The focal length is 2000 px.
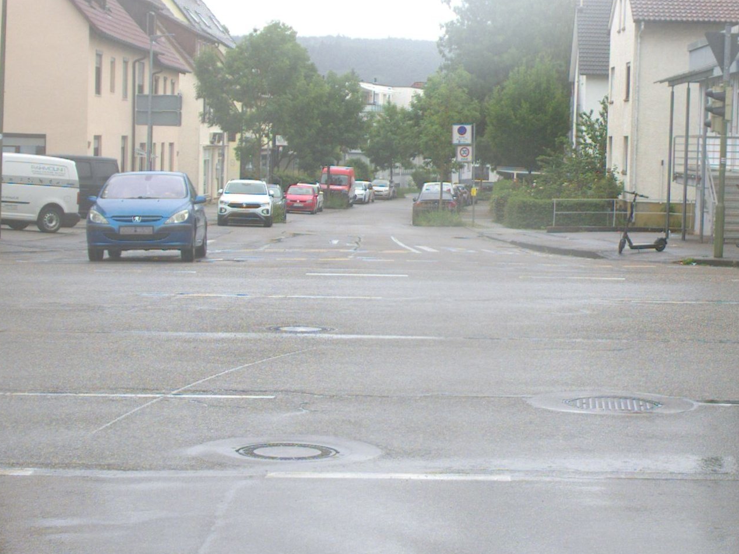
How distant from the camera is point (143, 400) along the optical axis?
15.8m

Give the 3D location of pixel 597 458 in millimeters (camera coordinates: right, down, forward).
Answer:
(1517, 1199, 13292)

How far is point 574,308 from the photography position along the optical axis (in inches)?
925

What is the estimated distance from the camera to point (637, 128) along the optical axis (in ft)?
255

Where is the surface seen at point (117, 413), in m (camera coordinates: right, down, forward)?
(-1.88, 1.02, 14.89)

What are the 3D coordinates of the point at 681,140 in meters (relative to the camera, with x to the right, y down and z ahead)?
(11.58, -5.03, 74.09)

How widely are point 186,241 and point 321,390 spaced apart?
15911 millimetres

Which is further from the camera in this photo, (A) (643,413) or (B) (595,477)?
(A) (643,413)

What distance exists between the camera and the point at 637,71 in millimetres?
78910

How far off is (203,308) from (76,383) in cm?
624

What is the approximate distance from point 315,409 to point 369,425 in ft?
3.26

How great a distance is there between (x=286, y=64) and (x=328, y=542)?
221 ft

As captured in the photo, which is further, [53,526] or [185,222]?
[185,222]

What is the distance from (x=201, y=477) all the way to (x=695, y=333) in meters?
9.80

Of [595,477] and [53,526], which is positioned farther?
[595,477]

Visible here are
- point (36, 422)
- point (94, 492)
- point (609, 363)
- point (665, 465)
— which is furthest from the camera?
point (609, 363)

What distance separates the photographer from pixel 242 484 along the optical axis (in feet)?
39.9

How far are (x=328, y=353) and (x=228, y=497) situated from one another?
7.20 metres

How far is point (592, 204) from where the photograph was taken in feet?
246

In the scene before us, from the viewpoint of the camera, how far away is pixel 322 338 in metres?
20.1

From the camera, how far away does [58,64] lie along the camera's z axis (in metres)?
65.9

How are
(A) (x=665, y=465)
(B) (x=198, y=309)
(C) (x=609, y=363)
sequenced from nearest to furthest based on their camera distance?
(A) (x=665, y=465) → (C) (x=609, y=363) → (B) (x=198, y=309)

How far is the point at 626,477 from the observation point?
12.6 metres
